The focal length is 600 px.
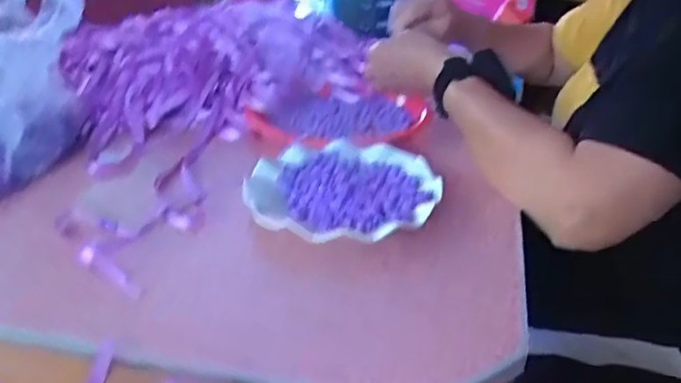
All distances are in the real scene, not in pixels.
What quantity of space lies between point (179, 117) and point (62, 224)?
10.15 inches

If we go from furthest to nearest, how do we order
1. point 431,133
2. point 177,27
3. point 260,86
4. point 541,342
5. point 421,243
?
point 177,27
point 260,86
point 431,133
point 541,342
point 421,243

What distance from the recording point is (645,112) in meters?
0.77

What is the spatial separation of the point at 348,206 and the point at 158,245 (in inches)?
6.79

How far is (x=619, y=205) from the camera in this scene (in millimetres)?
541

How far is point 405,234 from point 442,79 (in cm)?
27.8

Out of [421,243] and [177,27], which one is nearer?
[421,243]

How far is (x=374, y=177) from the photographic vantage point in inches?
23.80

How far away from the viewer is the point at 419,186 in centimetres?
59.3

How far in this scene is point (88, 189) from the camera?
0.61 meters

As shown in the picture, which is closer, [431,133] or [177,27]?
[431,133]

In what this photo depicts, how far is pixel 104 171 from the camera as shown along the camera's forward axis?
0.66 meters

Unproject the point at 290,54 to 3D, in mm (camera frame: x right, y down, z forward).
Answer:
(-74, -206, 906)

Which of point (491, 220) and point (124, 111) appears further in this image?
point (124, 111)

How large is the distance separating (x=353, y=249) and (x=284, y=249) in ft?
0.19

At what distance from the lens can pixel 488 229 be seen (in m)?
0.54

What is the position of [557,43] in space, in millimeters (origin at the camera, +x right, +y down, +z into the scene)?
(354, -241, 985)

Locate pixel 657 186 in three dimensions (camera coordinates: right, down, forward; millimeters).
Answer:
(277, -4, 528)

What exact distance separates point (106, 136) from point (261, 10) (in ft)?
1.21

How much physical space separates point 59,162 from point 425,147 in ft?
1.35

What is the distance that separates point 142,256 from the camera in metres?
0.52

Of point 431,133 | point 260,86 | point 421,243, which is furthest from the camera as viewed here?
point 260,86

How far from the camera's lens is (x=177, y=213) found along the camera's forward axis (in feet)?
1.84
